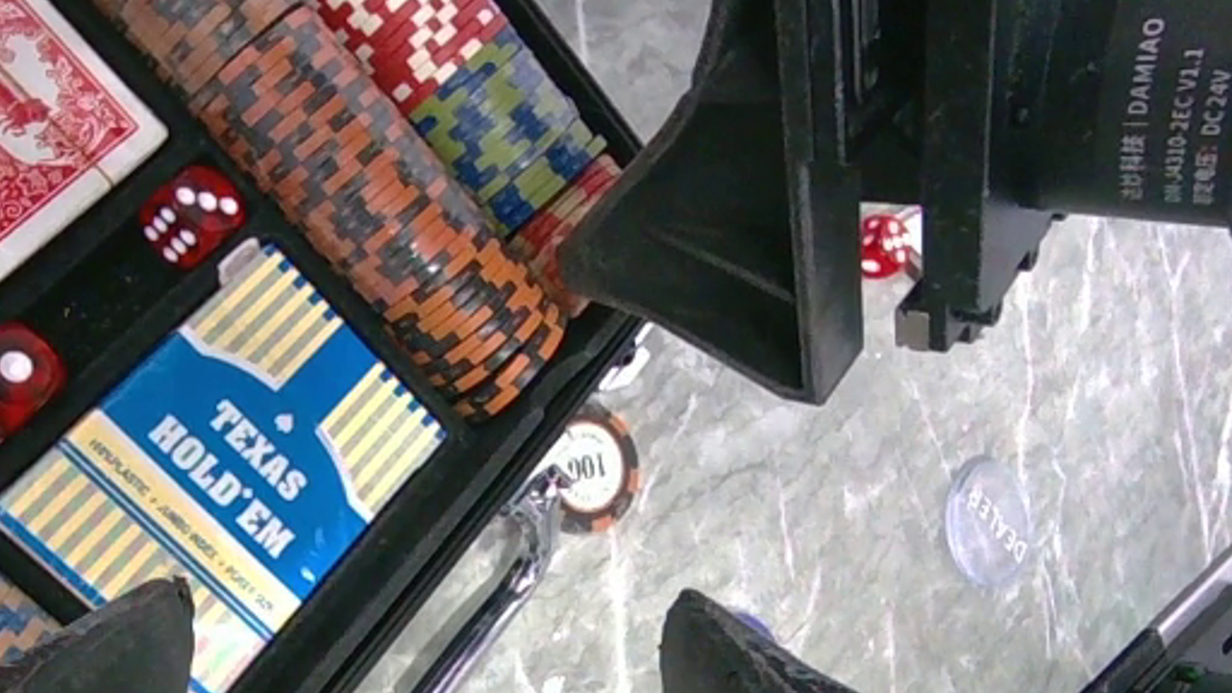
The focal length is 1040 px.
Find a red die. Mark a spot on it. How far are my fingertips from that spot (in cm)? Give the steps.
Where the fingertips would meet: pixel (421, 603), depth ≈ 14.9 cm
Red die: pixel (193, 210), depth ≈ 24.2 cm
Forward = object depth − fingertip depth = 24.2 − 14.9 = 9.3 cm
Right of the fingertips ≈ -5.7 cm
Down from the fingertips ≈ -8.0 cm
Straight-line distance = √(forward² + right² + down²) = √(9.3² + (-5.7)² + (-8.0)²) = 13.5 cm
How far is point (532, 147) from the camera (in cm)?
26.5
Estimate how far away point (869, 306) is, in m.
0.395
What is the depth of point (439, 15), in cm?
25.5
